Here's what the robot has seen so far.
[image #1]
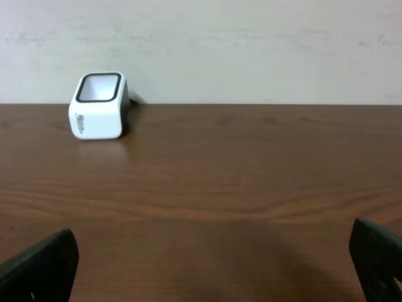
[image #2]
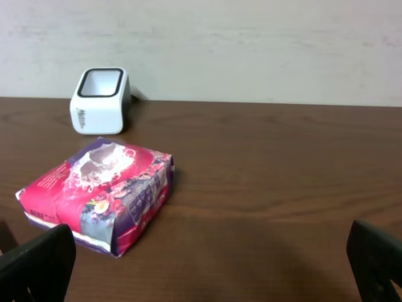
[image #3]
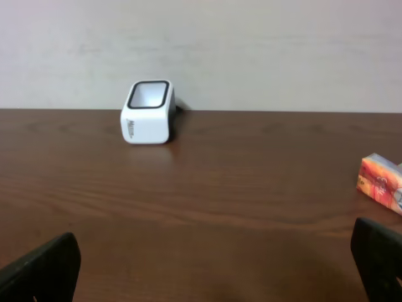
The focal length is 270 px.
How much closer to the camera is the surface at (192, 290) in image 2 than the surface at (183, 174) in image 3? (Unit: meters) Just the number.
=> 0.177
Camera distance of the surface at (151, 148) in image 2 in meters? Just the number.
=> 0.448
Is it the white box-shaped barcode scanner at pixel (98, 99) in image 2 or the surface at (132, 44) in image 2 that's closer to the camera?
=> white box-shaped barcode scanner at pixel (98, 99) in image 2
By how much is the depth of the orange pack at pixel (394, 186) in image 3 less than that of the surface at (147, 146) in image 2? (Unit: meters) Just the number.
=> 0.150
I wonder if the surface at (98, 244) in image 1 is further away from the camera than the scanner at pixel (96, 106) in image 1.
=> no
